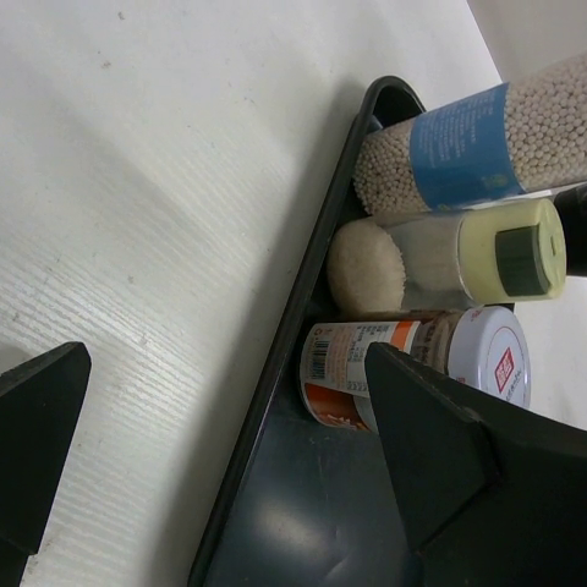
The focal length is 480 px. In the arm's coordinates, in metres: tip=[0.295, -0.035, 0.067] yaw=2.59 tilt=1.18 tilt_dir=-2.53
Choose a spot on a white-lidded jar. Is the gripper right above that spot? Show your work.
White-lidded jar: pixel (476, 345)
Spot straight below the gripper: (132, 356)
Gap right in the image ≈ 0.096 m
Gap up in the image ≈ 0.003 m
Image right, in the arm's axes = (cos(yaw), sin(yaw)) = (cos(2.59), sin(2.59)) = (-0.852, 0.524)
Image up, in the arm's axes = (-sin(yaw), cos(yaw)) = (-0.524, -0.852)
Move = gap right × image right + gap up × image up = 0.096 × (-0.852, 0.524) + 0.003 × (-0.524, -0.852) = (-0.083, 0.048) m
Target = tip + move = (0.295, -0.035) + (-0.083, 0.048) = (0.212, 0.013) m
Distance to move = √((-0.083)² + 0.048²) = 0.096 m
Lined up (within 0.02 m)? 0.096 ≥ 0.02, so no
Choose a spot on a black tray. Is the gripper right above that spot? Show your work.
Black tray: pixel (305, 514)
Spot straight below the gripper: (132, 356)
Gap right in the image ≈ 0.105 m
Gap up in the image ≈ -0.082 m
Image right, in the arm's axes = (cos(yaw), sin(yaw)) = (cos(2.59), sin(2.59)) = (-0.852, 0.524)
Image up, in the arm's axes = (-sin(yaw), cos(yaw)) = (-0.524, -0.852)
Move = gap right × image right + gap up × image up = 0.105 × (-0.852, 0.524) + (-0.082) × (-0.524, -0.852) = (-0.046, 0.125) m
Target = tip + move = (0.295, -0.035) + (-0.046, 0.125) = (0.249, 0.090) m
Distance to move = √((-0.046)² + 0.125²) = 0.133 m
Lined up (within 0.02 m)? 0.133 ≥ 0.02, so no
